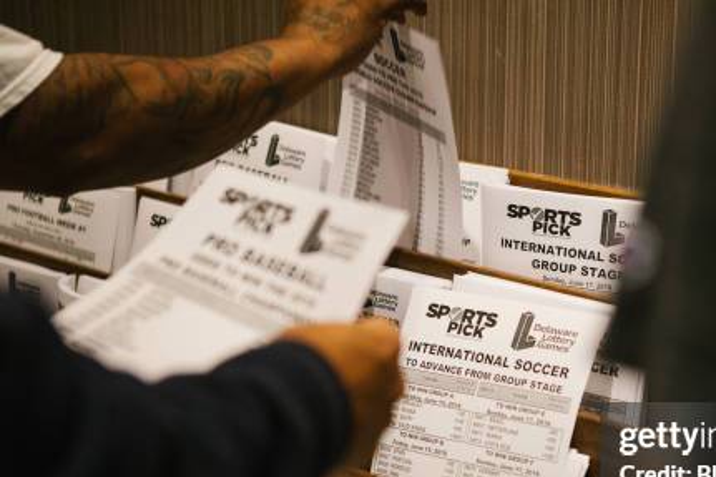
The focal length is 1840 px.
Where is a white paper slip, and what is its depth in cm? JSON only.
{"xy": [235, 275], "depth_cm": 107.1}
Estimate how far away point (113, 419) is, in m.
0.88
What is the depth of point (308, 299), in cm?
104.3
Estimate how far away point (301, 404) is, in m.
0.95
